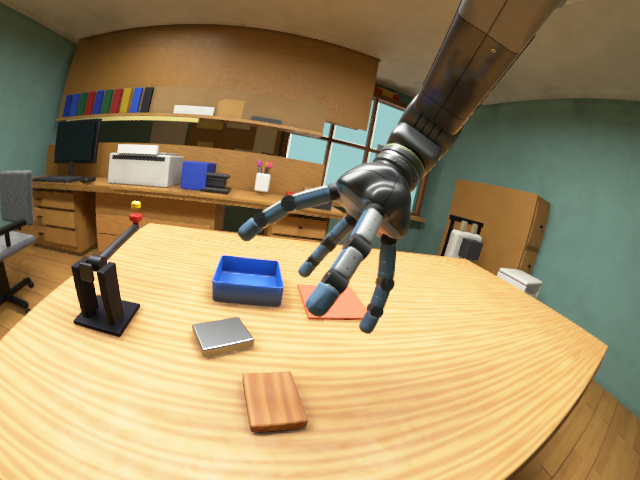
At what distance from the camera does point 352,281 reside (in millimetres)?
715

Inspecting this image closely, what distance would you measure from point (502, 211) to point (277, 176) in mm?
2559

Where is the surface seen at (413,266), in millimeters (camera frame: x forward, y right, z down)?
(971, 392, 111)

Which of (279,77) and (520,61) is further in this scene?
(279,77)

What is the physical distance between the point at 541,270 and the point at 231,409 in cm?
314.4

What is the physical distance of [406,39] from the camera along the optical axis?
190.7 cm

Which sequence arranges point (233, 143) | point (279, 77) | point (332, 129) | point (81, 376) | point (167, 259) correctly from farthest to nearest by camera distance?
point (332, 129), point (233, 143), point (279, 77), point (167, 259), point (81, 376)

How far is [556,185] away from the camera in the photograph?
179.5cm

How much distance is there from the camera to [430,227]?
4.073 meters

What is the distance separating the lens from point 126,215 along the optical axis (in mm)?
1707

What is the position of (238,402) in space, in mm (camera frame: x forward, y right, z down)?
(255, -105, 209)

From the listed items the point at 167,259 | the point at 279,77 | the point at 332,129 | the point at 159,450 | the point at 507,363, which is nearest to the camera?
the point at 159,450

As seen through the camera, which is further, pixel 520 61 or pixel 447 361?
pixel 520 61

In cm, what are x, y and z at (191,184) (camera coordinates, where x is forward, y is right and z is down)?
(191.1, -113.0, -48.8)

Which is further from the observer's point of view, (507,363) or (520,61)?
(520,61)

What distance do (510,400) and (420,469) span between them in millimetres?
246

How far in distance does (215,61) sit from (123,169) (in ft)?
5.309

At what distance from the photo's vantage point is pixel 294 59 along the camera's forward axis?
7.713 feet

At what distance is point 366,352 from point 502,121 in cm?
378.3

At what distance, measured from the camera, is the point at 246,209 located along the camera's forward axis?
354.7cm

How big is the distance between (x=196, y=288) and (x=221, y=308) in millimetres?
97

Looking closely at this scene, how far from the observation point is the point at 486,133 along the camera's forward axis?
283.1 cm

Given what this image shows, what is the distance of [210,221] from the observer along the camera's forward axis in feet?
6.326
